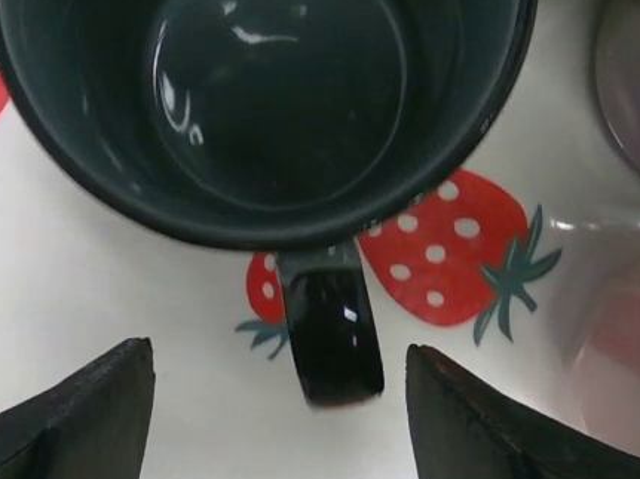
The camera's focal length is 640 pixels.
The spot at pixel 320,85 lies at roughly 18.7 centimeters from the camera.
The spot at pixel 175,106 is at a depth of 18.4 centimeters.
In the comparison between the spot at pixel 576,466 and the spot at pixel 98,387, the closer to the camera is the spot at pixel 576,466.
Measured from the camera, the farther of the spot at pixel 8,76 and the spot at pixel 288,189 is the spot at pixel 288,189.
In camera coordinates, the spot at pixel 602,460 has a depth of 8.0 centimeters.
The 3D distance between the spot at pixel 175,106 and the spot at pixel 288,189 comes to 4.0 centimeters.
